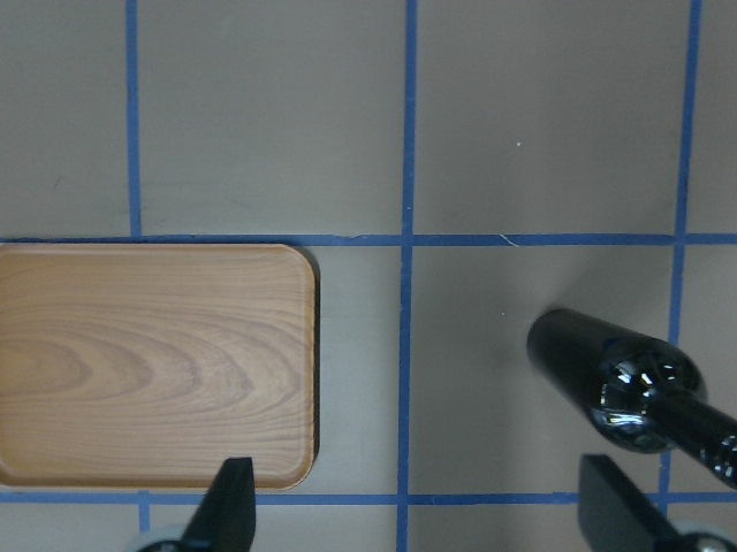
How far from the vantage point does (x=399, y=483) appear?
494mm

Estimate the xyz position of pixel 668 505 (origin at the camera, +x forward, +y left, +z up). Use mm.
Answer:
(495, -275, -216)

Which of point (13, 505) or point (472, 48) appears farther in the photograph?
point (13, 505)

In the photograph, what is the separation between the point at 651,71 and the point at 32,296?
0.586 meters

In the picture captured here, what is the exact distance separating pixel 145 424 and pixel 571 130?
46.8 cm

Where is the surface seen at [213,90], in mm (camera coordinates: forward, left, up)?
(468, 141, 163)

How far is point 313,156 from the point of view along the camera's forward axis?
0.472m

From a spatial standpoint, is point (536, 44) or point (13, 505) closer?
point (536, 44)

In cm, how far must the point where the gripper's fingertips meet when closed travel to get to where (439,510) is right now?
37.6

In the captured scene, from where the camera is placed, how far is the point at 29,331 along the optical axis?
48.4 cm

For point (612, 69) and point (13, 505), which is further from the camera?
point (13, 505)

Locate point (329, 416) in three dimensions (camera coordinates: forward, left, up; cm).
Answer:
(49.0, 4.0, -13.1)

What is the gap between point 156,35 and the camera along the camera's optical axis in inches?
18.30

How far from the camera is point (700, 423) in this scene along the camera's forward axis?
25.7cm

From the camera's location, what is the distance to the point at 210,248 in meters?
0.478

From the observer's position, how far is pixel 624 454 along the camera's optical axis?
492mm

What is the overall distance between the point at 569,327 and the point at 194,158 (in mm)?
348

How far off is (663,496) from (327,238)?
0.393m

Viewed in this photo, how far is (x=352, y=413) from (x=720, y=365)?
1.108 ft

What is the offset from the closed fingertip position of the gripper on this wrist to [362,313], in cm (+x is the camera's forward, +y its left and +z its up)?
(32.2, 2.2, 2.4)

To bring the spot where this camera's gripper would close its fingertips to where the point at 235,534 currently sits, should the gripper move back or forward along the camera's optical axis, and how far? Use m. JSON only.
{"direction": "back", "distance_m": 0.032}

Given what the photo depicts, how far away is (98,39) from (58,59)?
0.040 m

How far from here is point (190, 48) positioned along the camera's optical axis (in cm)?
46.6

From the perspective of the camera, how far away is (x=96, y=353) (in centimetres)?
48.5

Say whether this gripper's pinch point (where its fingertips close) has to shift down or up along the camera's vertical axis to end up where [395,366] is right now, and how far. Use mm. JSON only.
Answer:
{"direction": "down", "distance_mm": 25}
